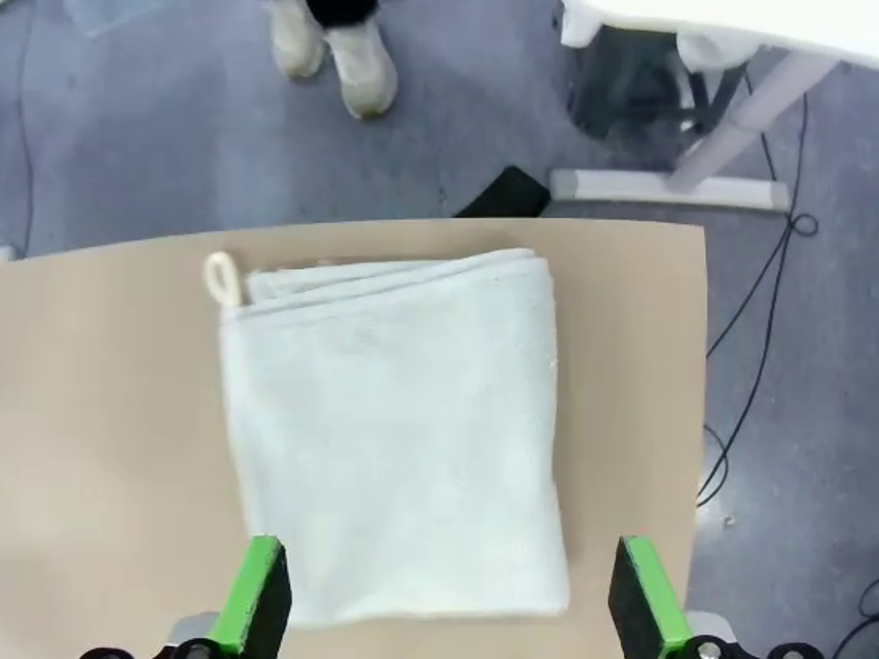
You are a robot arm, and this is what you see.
> Tell me the distance from the viewpoint to the towel at (x=390, y=385).
0.286 meters.
> Any idea how wide the towel at (x=390, y=385) is?
0.166 meters.
